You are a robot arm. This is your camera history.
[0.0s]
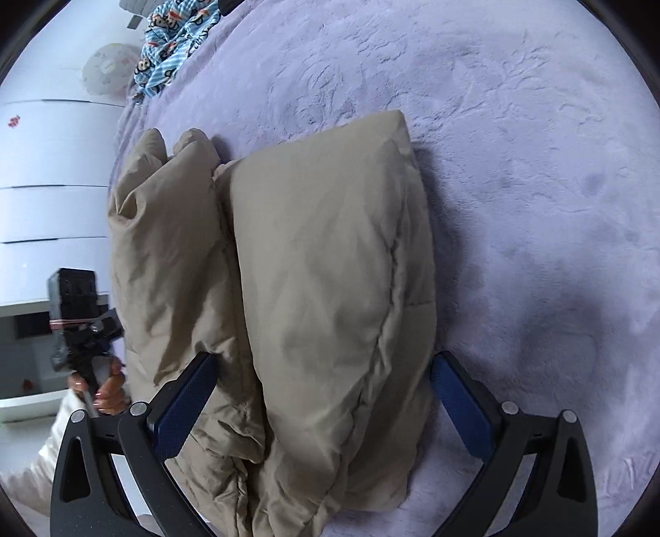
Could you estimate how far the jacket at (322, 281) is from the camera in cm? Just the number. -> 8.7
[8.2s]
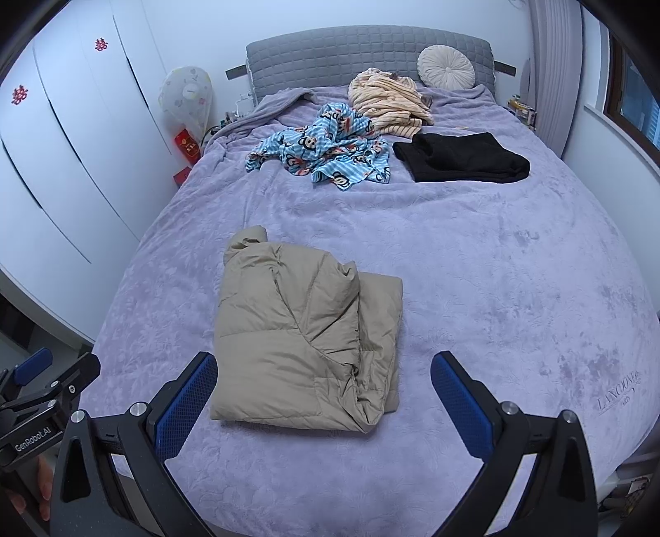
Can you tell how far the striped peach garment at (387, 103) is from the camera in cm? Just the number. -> 79.5
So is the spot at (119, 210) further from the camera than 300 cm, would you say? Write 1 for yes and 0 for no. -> 0
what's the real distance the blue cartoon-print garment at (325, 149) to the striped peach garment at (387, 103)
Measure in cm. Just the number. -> 42.4
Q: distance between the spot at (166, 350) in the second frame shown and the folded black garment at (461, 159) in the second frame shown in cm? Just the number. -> 87.2
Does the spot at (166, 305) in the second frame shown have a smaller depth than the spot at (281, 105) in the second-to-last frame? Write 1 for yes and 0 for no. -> 0
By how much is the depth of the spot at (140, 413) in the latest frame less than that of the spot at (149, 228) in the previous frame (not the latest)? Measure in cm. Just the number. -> 4.2
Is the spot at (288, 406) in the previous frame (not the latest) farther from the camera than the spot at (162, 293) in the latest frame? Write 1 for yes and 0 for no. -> 0
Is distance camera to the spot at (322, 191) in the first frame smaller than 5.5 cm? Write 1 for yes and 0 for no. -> 0
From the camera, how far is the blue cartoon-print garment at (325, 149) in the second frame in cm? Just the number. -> 66.5
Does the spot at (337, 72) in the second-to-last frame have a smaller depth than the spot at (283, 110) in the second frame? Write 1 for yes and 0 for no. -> 1
